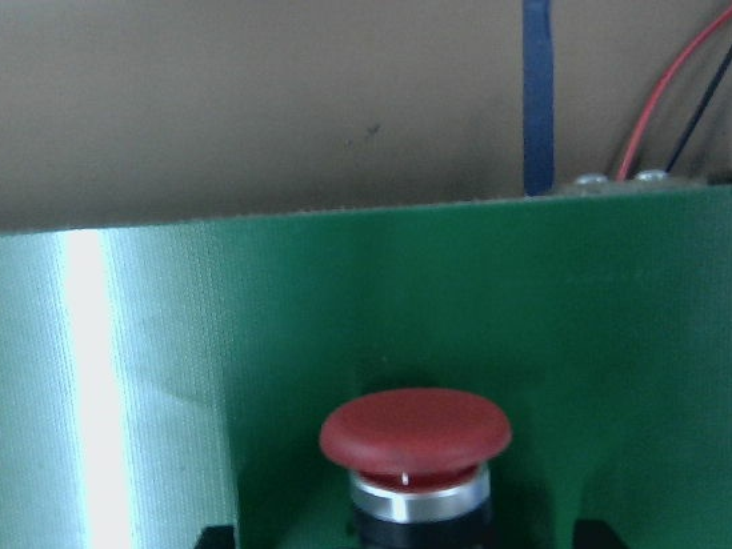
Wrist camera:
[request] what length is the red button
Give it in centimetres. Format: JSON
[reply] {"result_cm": 4}
